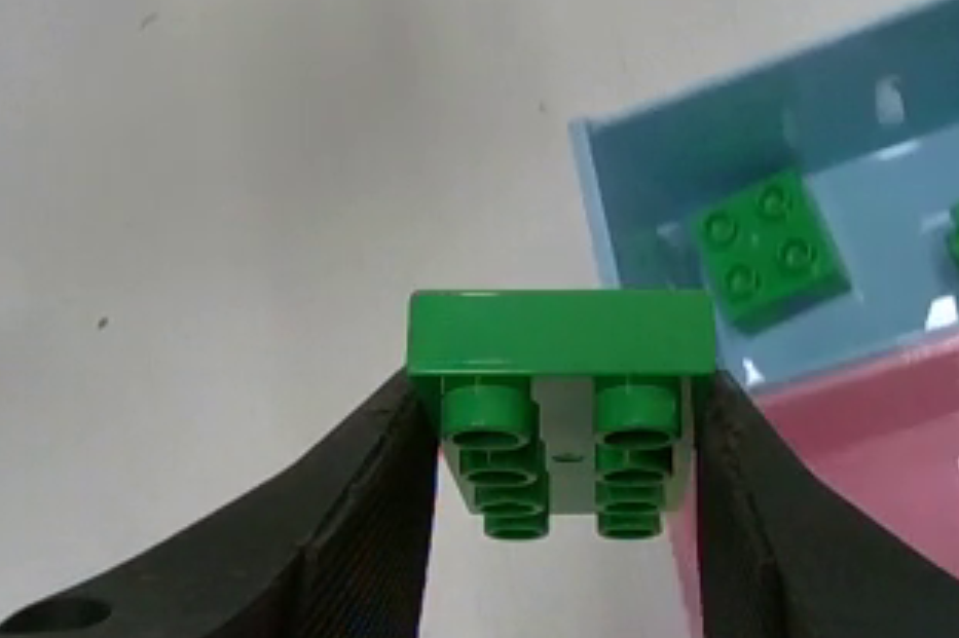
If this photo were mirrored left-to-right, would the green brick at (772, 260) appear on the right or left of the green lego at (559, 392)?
Left.
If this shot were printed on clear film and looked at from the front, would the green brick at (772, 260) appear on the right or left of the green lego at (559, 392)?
Right.
